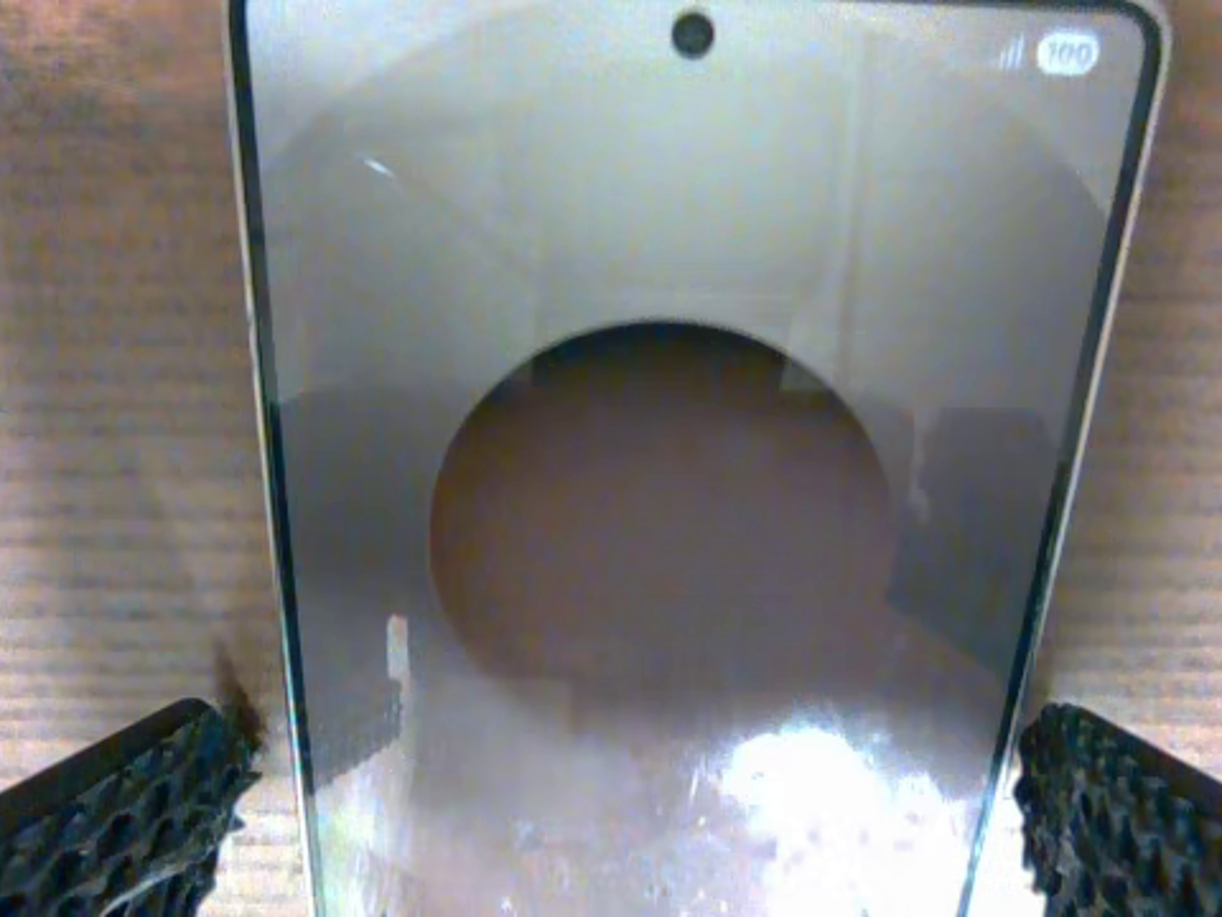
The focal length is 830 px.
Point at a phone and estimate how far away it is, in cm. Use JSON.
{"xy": [688, 250], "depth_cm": 7.4}
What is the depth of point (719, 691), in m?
0.09
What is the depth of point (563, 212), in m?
0.07
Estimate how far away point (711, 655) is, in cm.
8.7
